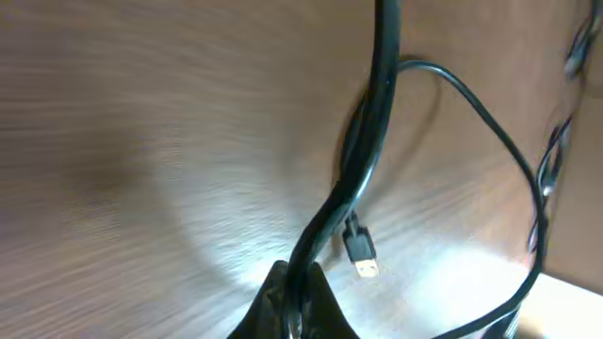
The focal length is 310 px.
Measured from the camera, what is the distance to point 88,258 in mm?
96

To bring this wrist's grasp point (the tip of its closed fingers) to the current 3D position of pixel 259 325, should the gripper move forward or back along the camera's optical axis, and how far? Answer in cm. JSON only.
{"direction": "back", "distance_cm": 3.6}

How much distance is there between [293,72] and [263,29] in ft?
0.074

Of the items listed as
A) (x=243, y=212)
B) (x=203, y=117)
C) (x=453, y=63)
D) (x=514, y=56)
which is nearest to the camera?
(x=203, y=117)

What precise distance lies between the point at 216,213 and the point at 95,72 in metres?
0.064

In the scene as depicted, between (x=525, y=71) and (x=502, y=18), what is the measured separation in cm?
12.5

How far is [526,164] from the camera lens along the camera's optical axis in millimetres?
465

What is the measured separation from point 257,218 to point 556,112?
2.196 feet

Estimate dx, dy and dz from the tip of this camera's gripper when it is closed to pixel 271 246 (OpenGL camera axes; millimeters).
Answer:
(-14, -3, -53)

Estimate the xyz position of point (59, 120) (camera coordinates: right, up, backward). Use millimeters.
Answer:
(-68, 14, -85)

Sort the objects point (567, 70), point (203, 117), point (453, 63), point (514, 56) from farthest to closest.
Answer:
point (567, 70) → point (514, 56) → point (453, 63) → point (203, 117)

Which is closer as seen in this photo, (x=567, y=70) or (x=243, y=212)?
(x=243, y=212)

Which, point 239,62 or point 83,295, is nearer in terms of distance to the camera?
point 83,295

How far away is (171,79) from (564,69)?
697mm

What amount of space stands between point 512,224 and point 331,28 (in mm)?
513

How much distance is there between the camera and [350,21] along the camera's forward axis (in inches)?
6.13

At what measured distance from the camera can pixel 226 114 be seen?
119mm

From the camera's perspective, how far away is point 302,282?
0.079 meters

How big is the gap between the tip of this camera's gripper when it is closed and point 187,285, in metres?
0.054

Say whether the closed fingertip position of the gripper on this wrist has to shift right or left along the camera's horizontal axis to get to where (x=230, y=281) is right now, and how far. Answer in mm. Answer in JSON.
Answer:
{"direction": "left", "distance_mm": 31}

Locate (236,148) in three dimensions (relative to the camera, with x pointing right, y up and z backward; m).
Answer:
(-0.027, 0.009, -0.125)

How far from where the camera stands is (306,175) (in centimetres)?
15.6

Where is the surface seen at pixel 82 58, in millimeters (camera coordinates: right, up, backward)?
(-62, 32, -86)

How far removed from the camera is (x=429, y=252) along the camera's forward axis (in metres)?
0.286

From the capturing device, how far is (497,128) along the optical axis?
32.7 cm

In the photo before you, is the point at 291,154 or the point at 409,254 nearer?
the point at 291,154

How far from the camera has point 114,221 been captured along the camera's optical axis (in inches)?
3.92
